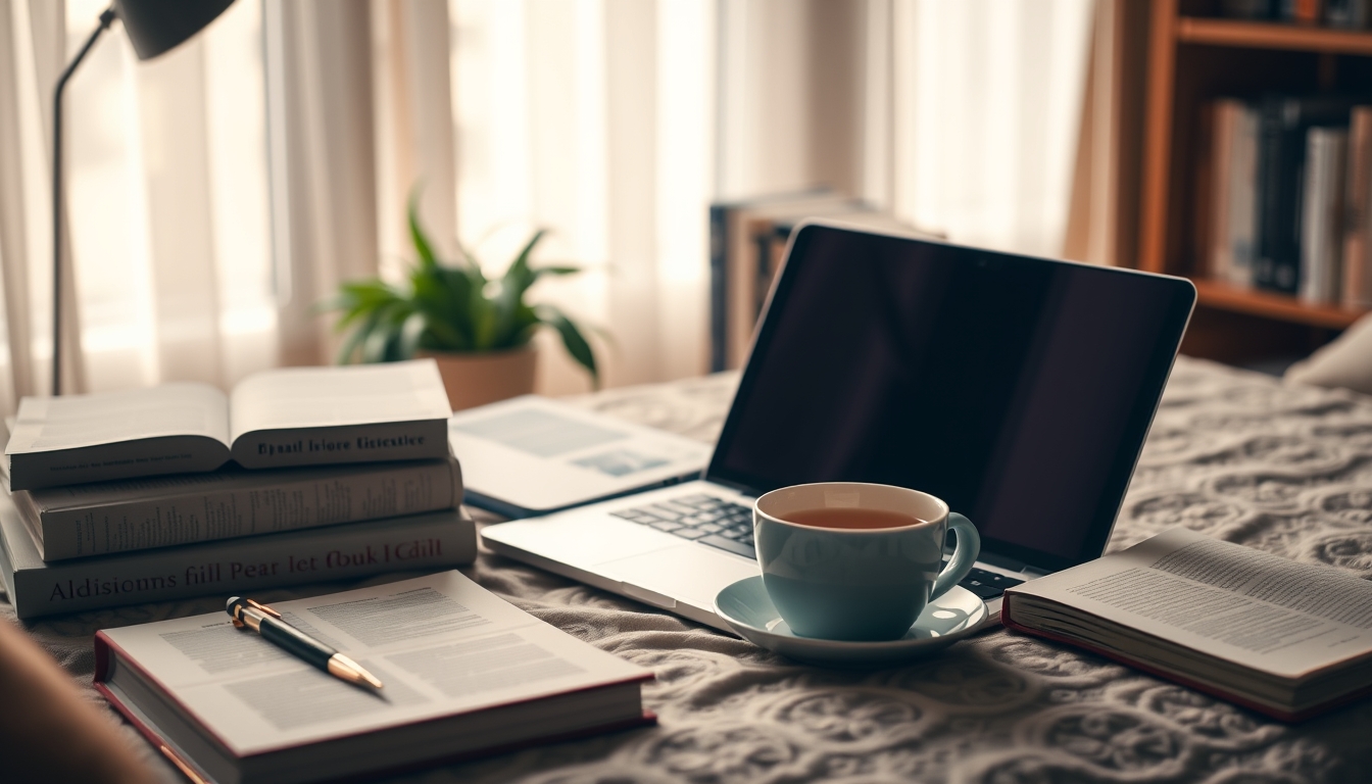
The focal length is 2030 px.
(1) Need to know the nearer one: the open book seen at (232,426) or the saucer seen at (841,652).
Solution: saucer
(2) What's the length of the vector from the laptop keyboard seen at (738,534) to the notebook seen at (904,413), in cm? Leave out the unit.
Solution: 12.0
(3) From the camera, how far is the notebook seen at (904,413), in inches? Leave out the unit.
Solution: 45.7
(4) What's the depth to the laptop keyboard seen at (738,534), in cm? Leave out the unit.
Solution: 112.9
